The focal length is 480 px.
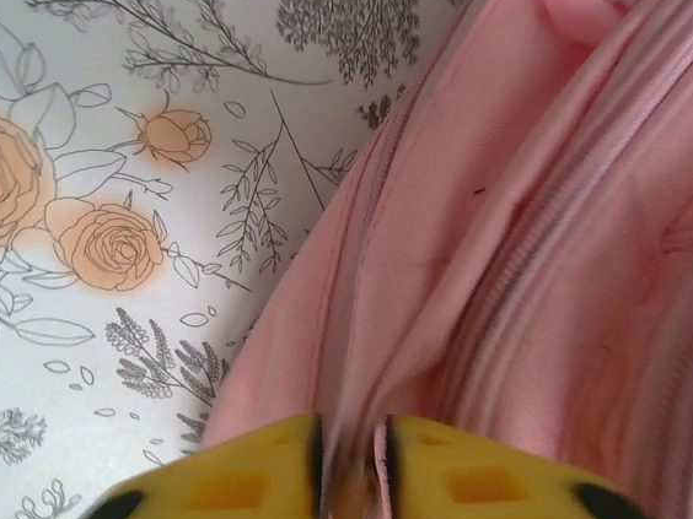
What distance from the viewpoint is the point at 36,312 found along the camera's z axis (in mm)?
141

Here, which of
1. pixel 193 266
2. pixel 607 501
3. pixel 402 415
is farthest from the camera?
pixel 193 266

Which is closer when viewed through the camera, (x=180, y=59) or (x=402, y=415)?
(x=402, y=415)

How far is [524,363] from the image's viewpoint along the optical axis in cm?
10.5

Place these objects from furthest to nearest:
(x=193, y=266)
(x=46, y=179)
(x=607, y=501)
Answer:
1. (x=193, y=266)
2. (x=46, y=179)
3. (x=607, y=501)

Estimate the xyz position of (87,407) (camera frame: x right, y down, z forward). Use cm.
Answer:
(-8.3, 4.8, 15.2)

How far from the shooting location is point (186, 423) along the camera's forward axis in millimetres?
167

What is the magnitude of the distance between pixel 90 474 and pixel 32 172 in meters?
0.098

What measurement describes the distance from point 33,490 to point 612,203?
0.186m

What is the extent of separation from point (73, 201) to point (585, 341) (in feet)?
0.469

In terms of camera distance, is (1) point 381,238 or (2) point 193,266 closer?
(1) point 381,238

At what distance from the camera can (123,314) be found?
0.497ft

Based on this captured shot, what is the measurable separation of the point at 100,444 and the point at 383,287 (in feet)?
0.370

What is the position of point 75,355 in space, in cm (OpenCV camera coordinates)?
(-8.4, 3.0, 14.8)

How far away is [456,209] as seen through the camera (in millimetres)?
123

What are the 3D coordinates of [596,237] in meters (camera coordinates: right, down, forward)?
(0.057, -0.005, 0.108)

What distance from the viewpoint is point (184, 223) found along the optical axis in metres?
0.154

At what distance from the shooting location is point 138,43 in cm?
13.9

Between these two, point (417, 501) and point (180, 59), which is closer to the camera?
point (417, 501)

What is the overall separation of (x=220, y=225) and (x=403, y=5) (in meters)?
0.102

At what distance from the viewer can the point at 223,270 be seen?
0.162 meters

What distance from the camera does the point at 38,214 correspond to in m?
0.137

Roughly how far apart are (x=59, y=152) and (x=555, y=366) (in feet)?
0.470
